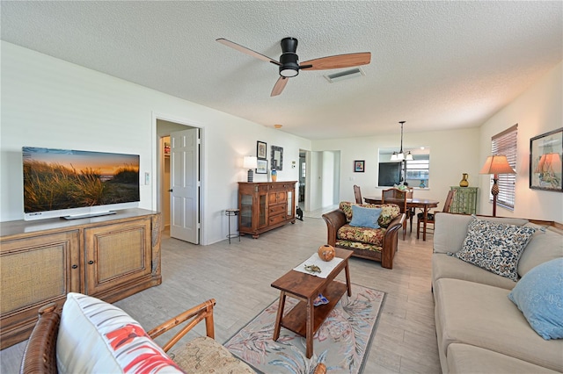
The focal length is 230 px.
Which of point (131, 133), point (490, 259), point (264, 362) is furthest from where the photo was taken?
point (131, 133)

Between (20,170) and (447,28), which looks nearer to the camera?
(447,28)

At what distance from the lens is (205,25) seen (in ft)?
5.98

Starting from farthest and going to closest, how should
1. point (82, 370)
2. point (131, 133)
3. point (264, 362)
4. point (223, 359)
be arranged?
1. point (131, 133)
2. point (264, 362)
3. point (223, 359)
4. point (82, 370)

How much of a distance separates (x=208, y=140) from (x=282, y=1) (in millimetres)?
2871

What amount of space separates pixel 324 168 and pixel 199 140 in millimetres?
5342

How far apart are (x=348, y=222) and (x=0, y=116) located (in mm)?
4254

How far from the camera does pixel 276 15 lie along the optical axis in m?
1.67

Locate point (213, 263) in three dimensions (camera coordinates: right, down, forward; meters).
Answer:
(-0.97, 1.09, 3.28)

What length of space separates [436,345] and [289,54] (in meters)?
2.58

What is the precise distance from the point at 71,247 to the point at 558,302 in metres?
3.33

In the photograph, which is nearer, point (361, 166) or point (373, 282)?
point (373, 282)

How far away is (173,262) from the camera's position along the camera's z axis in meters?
3.29

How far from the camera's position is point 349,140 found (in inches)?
285

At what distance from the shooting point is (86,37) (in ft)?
6.54

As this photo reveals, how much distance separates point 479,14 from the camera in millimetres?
1634

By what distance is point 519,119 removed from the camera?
3.26 metres

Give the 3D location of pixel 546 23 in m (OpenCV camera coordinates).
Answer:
(2.00, -1.23, 1.73)

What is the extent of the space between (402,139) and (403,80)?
4.04 m

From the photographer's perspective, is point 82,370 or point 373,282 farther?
point 373,282

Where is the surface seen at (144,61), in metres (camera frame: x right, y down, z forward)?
(-1.43, -1.31, 2.40)

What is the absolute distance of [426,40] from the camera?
6.42 ft

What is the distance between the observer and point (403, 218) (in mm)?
3414
